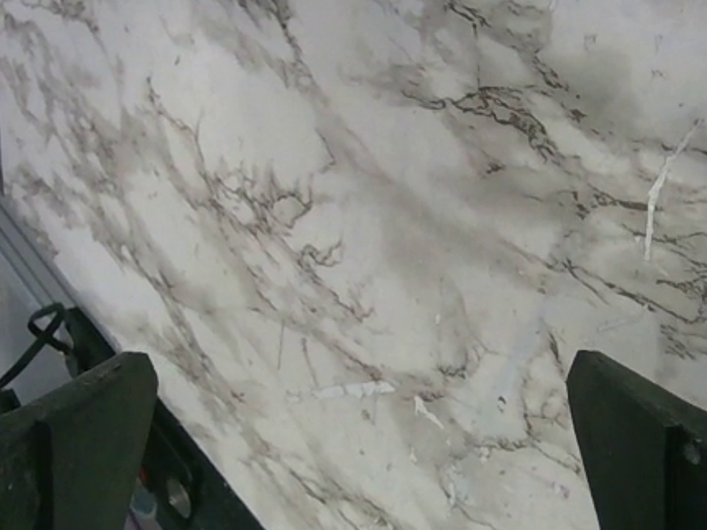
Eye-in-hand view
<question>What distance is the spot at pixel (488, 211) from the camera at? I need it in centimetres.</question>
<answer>24.5 centimetres.</answer>
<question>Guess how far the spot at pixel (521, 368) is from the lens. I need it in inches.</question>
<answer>9.9 inches.</answer>
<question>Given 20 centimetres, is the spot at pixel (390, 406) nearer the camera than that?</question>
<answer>No.</answer>
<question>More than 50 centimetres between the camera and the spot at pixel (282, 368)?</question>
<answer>No.</answer>
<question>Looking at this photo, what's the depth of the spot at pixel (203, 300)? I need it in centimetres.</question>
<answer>41.9 centimetres.</answer>
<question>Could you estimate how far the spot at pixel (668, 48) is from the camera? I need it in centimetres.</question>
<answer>18.5 centimetres.</answer>
